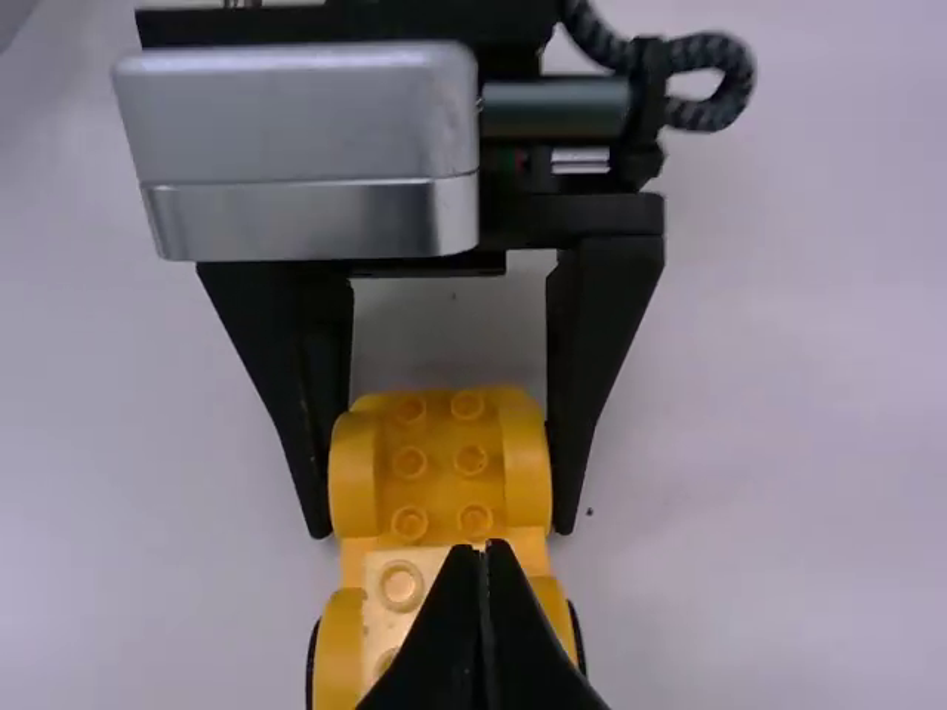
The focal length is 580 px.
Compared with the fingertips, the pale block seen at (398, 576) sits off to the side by 1.9 centimeters to the left.
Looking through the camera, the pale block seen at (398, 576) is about 13.8 centimeters away.
